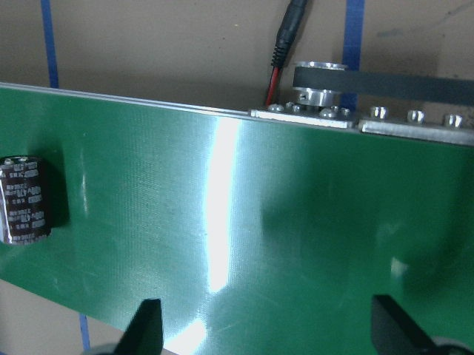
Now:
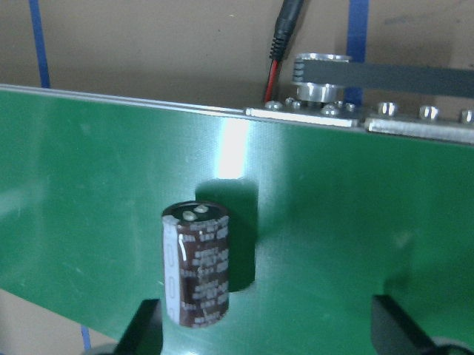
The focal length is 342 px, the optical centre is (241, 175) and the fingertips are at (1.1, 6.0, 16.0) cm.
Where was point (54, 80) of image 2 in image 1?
[62, 82]
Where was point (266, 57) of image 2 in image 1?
[268, 64]
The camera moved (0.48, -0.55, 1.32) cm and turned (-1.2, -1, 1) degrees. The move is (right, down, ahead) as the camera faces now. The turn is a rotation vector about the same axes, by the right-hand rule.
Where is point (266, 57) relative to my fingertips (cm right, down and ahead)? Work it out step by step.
In image 1: (268, 64)
Lens distortion: small
Without the rotation = (268, 64) rotated by (1.2, 1, -1) degrees = (272, 55)
Disparity in x = 272 - 266 = 6 px, too small to triangulate
Depth ≈ 20.7 cm
Right of the camera = (x - centre x) · depth / focal length = (266 - 241) · 20.7 / 342 = 1.5 cm
Down from the camera = (y - centre y) · depth / focal length = (57 - 175) · 20.7 / 342 = -7.1 cm
From the fingertips = (right, down, depth) - fingertips = (1.5, -7.1, 20.7) - (1.1, 6.0, 16.0) = (0.4, -13.1, 4.7) cm
Between the fingers? no
